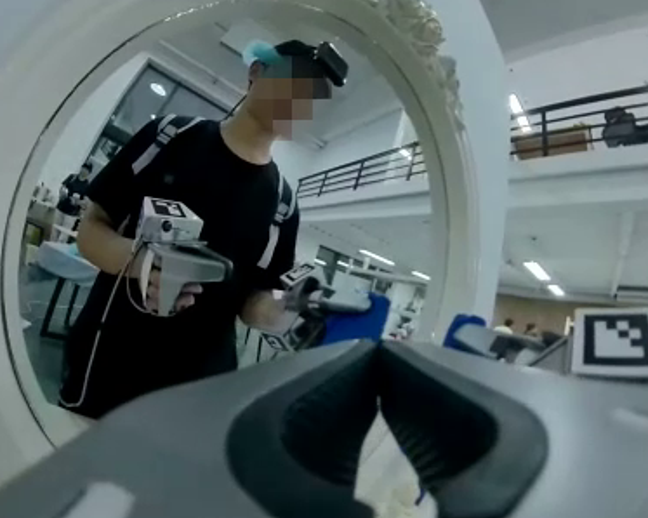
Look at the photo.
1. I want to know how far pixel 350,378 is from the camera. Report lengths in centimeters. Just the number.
9.5
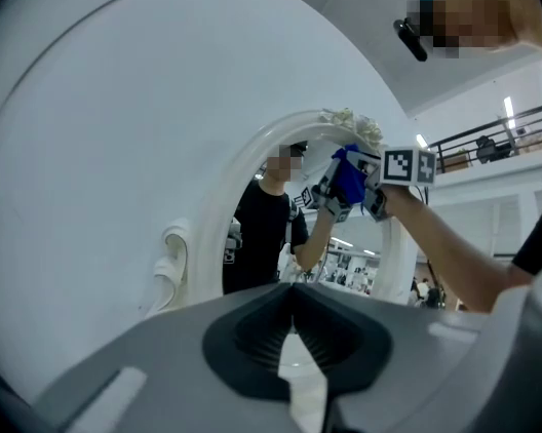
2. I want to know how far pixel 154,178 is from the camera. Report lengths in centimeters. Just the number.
21.3
